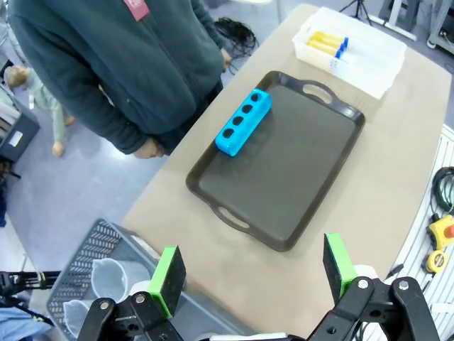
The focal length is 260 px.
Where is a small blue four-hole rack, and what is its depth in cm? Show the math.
Position in the image: (242, 123)
Edge pixels: (222, 151), (266, 92)
Apparent size = √((266 - 222)² + (151 - 92)²) = 74 px
Real size ≈ 17.8 cm
Depth = focal length · real size / apparent size = 260 · 17.8 / 74 = 62.5 cm
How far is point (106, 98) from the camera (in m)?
0.583
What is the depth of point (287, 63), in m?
0.687
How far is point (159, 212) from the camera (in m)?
0.609
